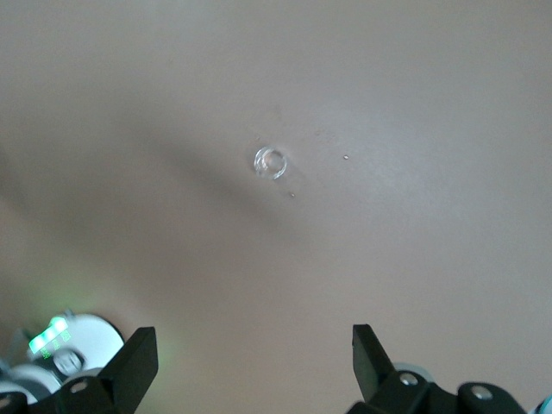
> Camera distance of the surface at (x=376, y=313)? In inches, please.
24.1 inches.
> Camera distance of the surface at (x=266, y=168)? In inches, please.
23.2 inches.
> Camera distance of the surface at (x=266, y=76)? In inches, please.
22.2 inches.
